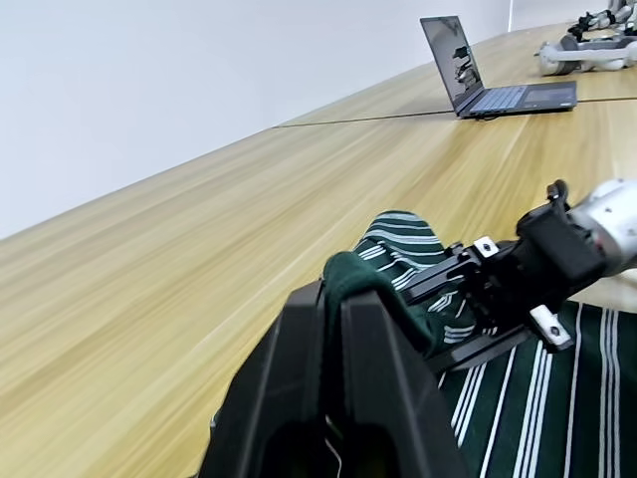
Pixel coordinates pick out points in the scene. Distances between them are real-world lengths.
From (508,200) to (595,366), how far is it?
232mm

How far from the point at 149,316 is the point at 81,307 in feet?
0.374

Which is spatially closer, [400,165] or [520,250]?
[520,250]

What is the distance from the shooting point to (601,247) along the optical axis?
18.2cm

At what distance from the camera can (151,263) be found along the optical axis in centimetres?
43.4

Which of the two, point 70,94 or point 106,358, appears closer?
point 106,358

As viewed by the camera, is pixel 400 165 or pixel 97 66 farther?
pixel 97 66

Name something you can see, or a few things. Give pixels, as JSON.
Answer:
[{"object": "plain green collar band", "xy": [348, 272]}, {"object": "open laptop", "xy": [460, 68]}]

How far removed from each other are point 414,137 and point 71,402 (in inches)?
26.41

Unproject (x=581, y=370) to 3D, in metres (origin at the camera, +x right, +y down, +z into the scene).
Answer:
(0.167, 0.073, 0.194)

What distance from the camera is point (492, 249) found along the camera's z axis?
19.7cm

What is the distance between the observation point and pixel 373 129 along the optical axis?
0.775 metres

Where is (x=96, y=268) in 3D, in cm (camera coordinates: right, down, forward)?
(-34.1, 1.6, 45.4)

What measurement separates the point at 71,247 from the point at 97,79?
1.384ft

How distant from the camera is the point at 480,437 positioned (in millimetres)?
176

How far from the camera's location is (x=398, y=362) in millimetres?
61

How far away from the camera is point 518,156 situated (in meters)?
0.462

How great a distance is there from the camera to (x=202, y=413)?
8.91 inches
